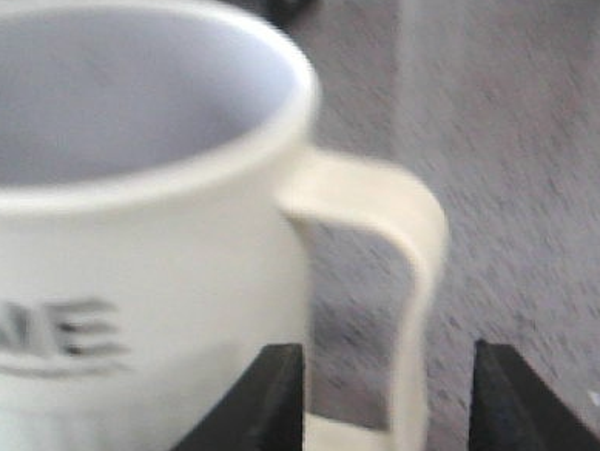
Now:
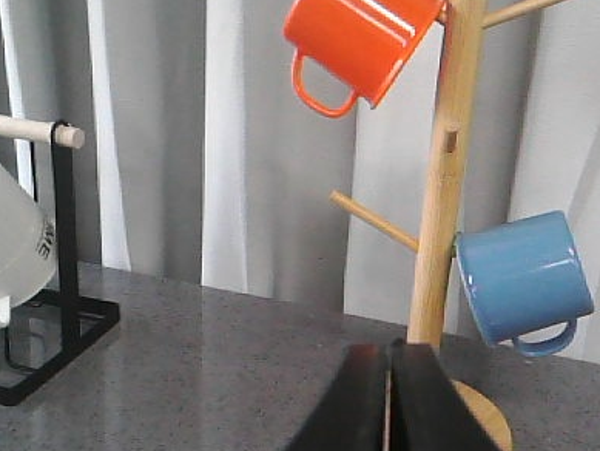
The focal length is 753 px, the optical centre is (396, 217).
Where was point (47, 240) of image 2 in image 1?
out of view
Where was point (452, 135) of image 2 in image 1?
out of view
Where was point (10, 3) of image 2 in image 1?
out of view
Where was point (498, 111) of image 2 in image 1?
out of view
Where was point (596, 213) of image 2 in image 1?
out of view
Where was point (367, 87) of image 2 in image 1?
out of view
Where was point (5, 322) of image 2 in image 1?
out of view
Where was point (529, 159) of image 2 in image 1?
out of view
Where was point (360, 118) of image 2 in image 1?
out of view
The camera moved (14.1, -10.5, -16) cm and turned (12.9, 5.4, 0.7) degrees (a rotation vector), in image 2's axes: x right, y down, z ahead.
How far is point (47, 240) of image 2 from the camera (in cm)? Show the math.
Same point in image 1: out of view, so can't triangulate
Depth ≈ 51.8 cm
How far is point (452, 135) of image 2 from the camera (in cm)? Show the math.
Same point in image 1: out of view, so can't triangulate
Depth ≈ 42.2 cm
